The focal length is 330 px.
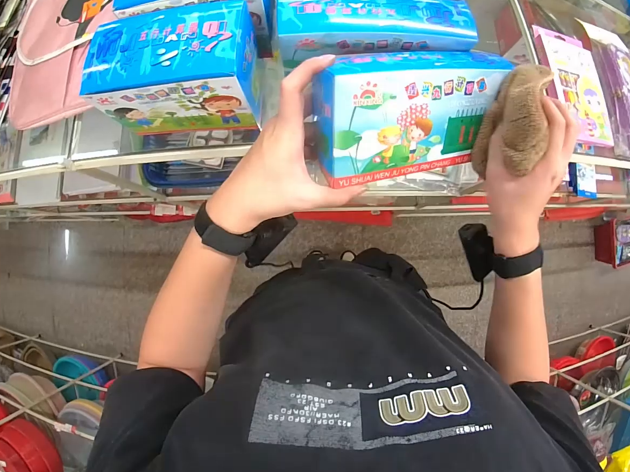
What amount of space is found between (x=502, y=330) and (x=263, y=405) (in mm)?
277

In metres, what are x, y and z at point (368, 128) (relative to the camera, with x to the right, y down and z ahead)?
(0.043, -0.087, 0.258)

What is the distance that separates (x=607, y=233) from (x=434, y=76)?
211.9 centimetres

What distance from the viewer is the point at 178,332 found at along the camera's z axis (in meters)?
0.322

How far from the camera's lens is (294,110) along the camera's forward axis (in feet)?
0.814

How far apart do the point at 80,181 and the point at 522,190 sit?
91.7 centimetres

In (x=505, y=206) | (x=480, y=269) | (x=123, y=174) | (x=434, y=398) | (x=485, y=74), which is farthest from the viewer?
(x=123, y=174)

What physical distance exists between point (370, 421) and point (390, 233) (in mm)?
1390

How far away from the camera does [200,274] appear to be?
30.9cm

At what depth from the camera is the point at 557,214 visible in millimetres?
1451

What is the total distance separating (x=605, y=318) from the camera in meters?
1.540

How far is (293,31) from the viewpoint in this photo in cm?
26.4

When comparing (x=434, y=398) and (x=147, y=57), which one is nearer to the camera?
(x=434, y=398)

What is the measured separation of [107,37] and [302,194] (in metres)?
0.249

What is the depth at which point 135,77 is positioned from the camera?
233 millimetres

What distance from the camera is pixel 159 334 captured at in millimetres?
332

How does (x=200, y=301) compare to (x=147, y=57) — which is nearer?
(x=147, y=57)

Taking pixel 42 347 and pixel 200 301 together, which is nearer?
pixel 200 301

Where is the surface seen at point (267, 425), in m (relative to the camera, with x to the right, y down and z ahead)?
(-0.032, 0.125, 0.193)

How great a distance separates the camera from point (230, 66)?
23.1 centimetres

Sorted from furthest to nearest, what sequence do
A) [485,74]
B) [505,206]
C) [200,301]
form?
[200,301]
[505,206]
[485,74]

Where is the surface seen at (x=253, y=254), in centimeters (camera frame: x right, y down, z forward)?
(-6.8, 2.1, 36.7)

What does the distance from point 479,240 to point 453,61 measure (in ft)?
0.639
